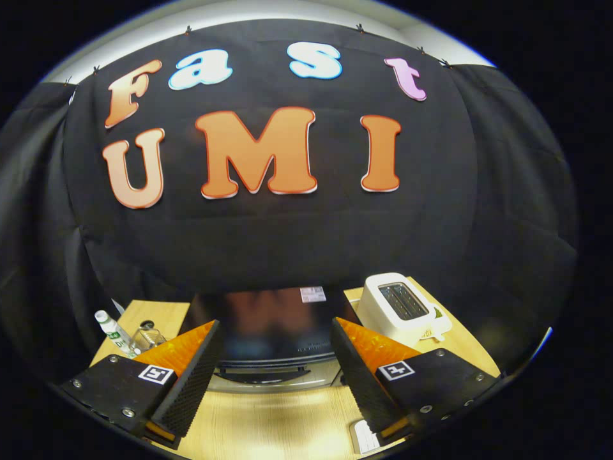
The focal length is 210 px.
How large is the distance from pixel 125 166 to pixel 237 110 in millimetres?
444

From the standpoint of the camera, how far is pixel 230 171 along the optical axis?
0.563 metres

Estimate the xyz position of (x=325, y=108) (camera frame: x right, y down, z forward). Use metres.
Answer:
(0.077, -0.437, 0.556)

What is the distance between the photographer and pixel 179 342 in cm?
9.0

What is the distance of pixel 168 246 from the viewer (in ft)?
2.000

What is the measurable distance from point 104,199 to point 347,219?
90.9 cm

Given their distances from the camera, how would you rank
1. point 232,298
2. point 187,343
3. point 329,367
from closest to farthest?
1. point 187,343
2. point 329,367
3. point 232,298

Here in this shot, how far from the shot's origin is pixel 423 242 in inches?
31.10

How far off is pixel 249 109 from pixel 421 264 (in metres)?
0.951

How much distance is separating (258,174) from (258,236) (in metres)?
0.220

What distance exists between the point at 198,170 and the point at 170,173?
0.329 ft

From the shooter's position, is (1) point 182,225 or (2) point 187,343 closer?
(2) point 187,343

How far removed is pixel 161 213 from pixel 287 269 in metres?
0.486

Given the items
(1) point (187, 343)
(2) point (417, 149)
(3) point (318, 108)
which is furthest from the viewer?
(2) point (417, 149)

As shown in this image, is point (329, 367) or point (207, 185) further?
point (207, 185)

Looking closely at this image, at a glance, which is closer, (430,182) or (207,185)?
(207,185)

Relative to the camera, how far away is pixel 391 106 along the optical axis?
590 millimetres

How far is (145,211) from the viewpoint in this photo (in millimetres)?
554

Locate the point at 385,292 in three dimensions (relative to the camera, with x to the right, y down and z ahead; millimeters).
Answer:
(195, 165, 455)

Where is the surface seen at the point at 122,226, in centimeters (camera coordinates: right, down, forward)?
(-67.8, -2.5, 55.6)

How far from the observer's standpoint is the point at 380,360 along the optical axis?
83 mm

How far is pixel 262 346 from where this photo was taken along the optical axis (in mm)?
265

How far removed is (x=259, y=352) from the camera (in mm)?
252
